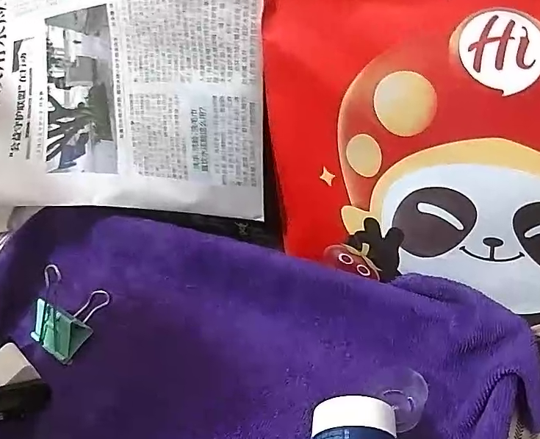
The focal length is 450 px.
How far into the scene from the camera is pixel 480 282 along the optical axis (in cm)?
19.6

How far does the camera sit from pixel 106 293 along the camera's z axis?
0.278m

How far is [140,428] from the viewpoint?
201mm

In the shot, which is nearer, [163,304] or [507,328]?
[507,328]

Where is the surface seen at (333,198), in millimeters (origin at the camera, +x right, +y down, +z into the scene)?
(30, -11, 220)

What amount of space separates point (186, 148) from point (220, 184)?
0.028m

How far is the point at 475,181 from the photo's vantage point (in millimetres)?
174

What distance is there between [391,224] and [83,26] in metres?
0.207

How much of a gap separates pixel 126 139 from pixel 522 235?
21.5cm

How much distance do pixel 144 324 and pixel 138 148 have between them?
10.2cm

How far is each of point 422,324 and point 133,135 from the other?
18.8 cm

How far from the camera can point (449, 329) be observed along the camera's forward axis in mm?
190

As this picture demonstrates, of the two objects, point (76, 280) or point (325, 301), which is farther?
point (76, 280)

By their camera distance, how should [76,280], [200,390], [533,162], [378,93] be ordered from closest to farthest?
[533,162] → [378,93] → [200,390] → [76,280]

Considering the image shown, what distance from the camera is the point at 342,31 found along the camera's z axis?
17.4cm

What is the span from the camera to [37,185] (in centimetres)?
27.5

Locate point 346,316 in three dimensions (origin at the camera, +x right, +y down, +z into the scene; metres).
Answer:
(0.038, 0.048, 0.218)

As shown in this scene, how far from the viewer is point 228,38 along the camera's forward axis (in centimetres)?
20.2

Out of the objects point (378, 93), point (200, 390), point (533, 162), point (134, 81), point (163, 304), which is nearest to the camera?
point (533, 162)

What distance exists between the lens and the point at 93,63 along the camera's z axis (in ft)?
0.794

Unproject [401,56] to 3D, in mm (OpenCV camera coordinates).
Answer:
(48, -67, 167)

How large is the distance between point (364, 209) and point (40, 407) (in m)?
0.204

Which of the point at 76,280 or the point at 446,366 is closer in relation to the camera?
the point at 446,366
